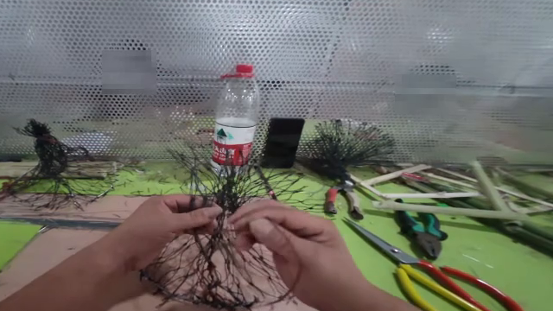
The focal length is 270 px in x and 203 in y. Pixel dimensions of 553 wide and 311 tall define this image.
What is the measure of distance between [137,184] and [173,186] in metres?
0.083

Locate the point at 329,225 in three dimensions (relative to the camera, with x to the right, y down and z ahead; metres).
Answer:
(0.042, 0.081, 0.254)

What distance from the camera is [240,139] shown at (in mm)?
607

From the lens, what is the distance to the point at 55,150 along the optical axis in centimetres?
47.2

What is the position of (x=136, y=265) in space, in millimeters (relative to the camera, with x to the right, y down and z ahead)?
(-144, 153, 249)

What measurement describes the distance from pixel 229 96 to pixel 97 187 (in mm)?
381

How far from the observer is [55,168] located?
1.557 ft

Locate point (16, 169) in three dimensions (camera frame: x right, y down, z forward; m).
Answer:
(-0.600, 0.042, 0.495)

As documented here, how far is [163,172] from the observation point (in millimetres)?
626

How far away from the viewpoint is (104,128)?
98.9cm

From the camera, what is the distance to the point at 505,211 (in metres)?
0.624

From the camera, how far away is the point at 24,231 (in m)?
0.341

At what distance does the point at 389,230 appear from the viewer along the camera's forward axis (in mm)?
526

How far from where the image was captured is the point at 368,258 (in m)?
0.435
